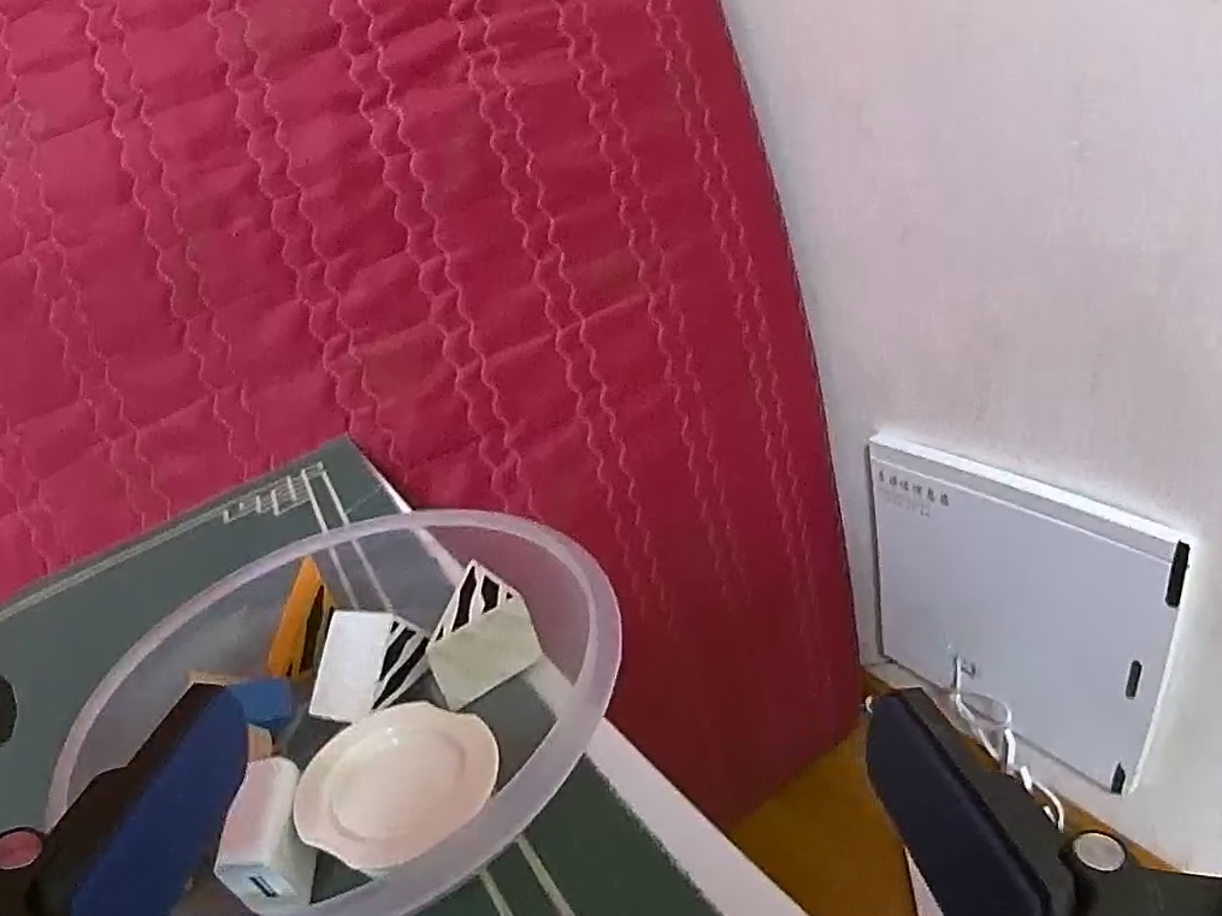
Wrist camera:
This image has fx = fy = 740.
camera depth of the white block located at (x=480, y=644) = 10.1 inches
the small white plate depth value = 8.2 inches
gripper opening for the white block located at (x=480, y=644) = 1.6 inches
